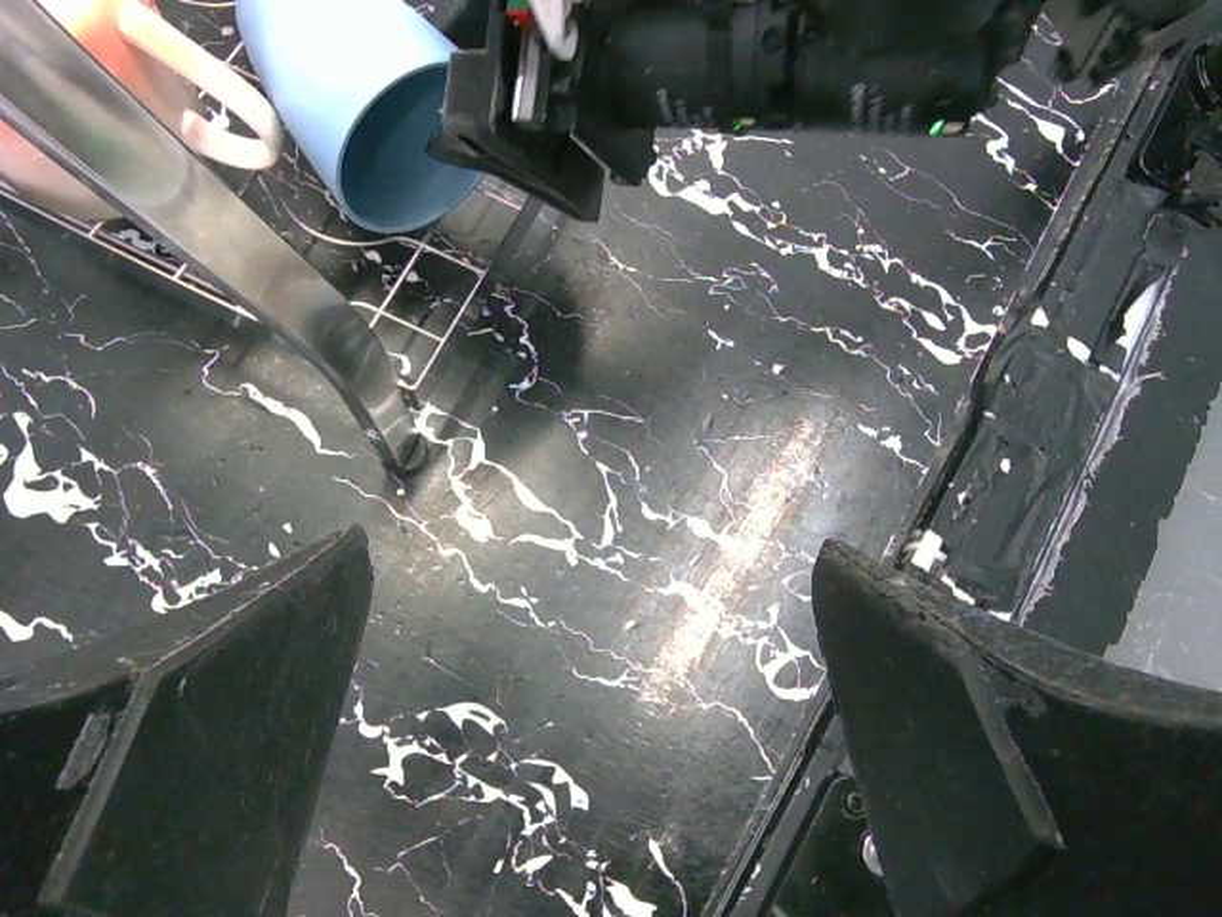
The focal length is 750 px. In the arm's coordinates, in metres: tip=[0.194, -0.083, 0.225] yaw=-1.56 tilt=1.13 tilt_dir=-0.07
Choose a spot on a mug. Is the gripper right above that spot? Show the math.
Mug: pixel (350, 71)
Going straight down, the gripper lands at: (521, 615)
Error right in the image ≈ -0.074 m
Error up in the image ≈ 0.181 m
Image right, in the arm's axes = (cos(yaw), sin(yaw)) = (cos(-1.56), sin(-1.56)) = (0.011, -1.000)
Image up, in the arm's axes = (-sin(yaw), cos(yaw)) = (1.000, 0.011)
Move = error right * image right + error up * image up = -0.074 * (0.011, -1.000) + 0.181 * (1.000, 0.011) = (0.180, 0.076) m
Target = tip + move = (0.194, -0.083) + (0.180, 0.076) = (0.374, -0.007) m
Length of the move = sqrt(0.180^2 + 0.076^2) = 0.195 m
Lined up (within 0.02 m)? 0.195 >= 0.02, so no
